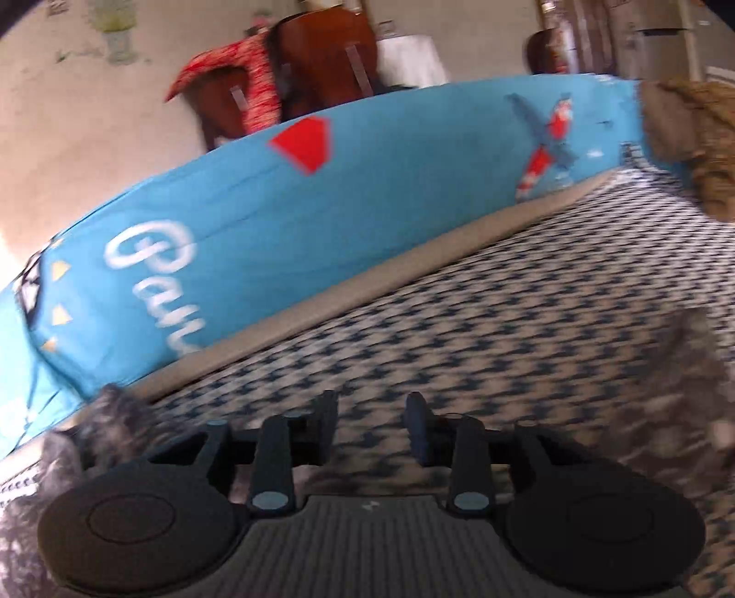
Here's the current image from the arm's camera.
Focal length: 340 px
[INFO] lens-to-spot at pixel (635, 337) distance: 7.9 in
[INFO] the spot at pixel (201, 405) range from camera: 9.9 in
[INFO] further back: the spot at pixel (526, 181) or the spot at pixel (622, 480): the spot at pixel (526, 181)
